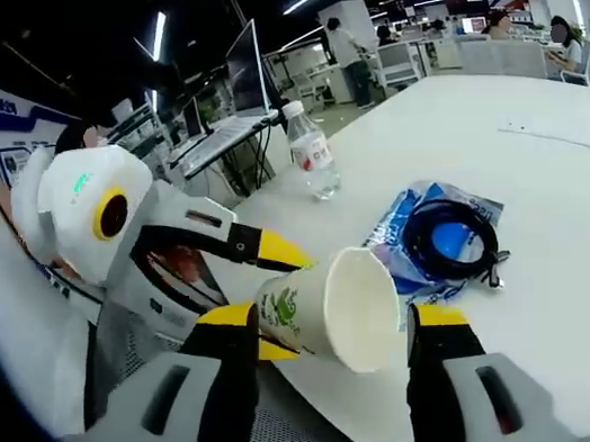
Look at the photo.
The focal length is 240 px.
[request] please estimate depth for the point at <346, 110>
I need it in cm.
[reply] About 358.9 centimeters.
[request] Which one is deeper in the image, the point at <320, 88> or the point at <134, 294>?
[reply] The point at <320, 88>.
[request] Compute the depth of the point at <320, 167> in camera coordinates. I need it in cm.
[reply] About 37.9 centimeters.
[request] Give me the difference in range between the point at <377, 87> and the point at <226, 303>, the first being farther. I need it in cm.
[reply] About 279.6 centimeters.
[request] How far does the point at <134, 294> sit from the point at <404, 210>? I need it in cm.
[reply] About 29.8 centimeters.
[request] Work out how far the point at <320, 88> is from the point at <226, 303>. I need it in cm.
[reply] About 464.5 centimeters.
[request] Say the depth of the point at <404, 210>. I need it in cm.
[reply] About 28.3 centimeters.
